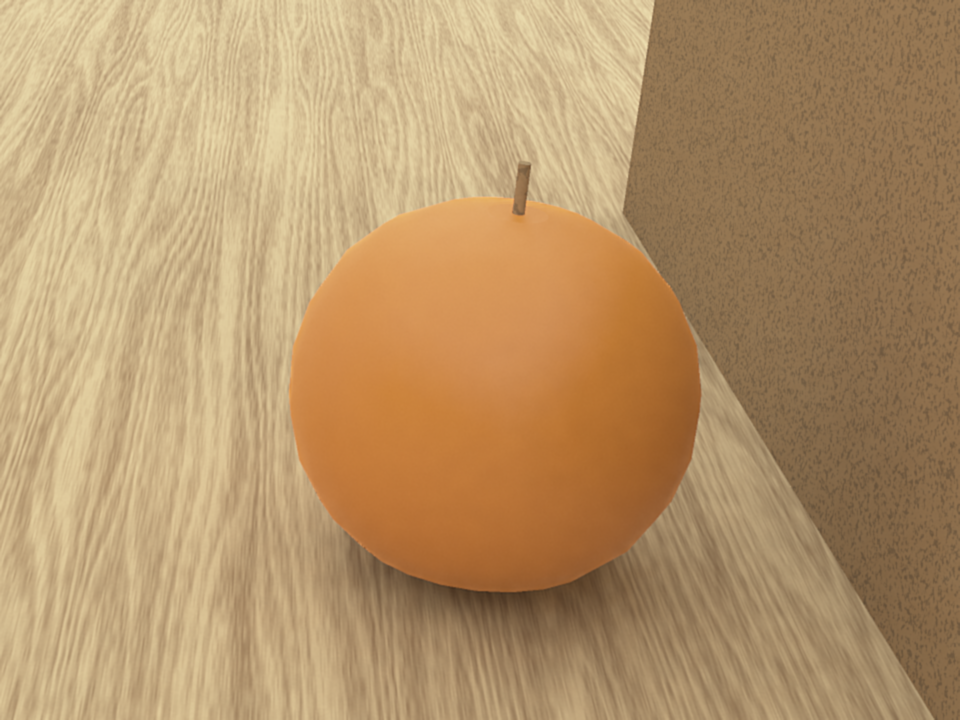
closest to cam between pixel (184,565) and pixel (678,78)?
Pixel (184,565)
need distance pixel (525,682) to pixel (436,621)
2.6 cm
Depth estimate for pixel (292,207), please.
61.6 cm
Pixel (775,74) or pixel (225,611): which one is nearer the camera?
Pixel (225,611)
